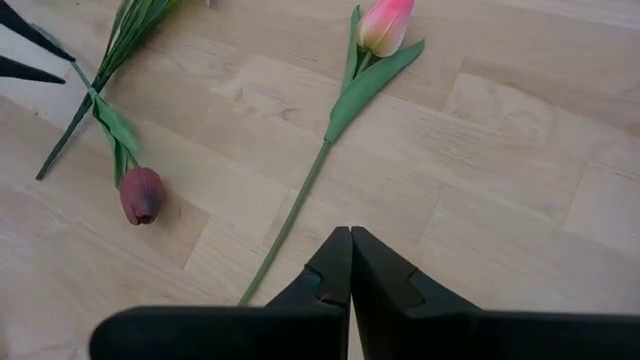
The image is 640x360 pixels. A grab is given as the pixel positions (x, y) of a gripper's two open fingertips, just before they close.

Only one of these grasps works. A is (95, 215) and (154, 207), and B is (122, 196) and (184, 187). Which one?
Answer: B

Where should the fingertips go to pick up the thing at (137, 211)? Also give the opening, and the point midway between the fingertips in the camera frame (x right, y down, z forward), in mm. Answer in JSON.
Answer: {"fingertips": [[118, 209], [189, 187]], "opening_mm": 71, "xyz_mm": [-140, 14, 267]}

